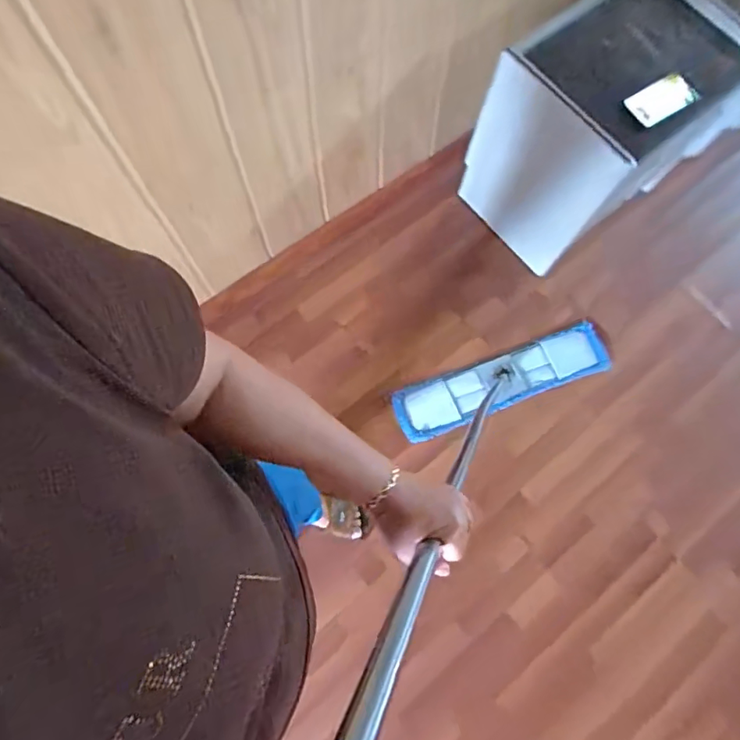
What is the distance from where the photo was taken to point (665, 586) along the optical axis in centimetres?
123.4

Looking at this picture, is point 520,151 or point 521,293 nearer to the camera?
point 520,151

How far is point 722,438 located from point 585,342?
46.2 centimetres

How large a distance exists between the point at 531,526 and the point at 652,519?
31.8cm

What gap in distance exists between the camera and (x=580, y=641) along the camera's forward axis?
1.207 metres

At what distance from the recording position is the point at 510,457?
1.332 m

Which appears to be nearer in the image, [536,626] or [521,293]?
[536,626]

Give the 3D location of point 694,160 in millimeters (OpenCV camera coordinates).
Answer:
(951, -615, 1454)

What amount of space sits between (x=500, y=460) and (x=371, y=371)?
424mm

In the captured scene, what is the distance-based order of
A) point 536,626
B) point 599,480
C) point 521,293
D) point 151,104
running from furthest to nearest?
point 521,293
point 599,480
point 536,626
point 151,104

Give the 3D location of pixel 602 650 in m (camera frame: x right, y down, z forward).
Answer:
(0.561, 0.679, 1.198)

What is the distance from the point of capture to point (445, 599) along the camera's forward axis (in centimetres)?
120.7

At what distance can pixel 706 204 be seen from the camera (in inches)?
57.40

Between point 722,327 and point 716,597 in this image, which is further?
point 722,327

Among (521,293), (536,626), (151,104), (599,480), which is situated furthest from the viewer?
(521,293)

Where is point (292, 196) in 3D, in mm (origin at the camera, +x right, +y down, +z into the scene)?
(-185, -412, 1161)

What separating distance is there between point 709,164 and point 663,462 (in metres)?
0.898

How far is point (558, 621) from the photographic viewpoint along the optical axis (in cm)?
117.2

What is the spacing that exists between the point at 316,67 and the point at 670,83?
733 millimetres

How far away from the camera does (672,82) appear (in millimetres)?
1028

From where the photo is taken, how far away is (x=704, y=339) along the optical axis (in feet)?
4.577

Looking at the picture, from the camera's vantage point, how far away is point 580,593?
3.928 ft

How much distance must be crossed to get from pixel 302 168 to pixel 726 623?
58.62 inches
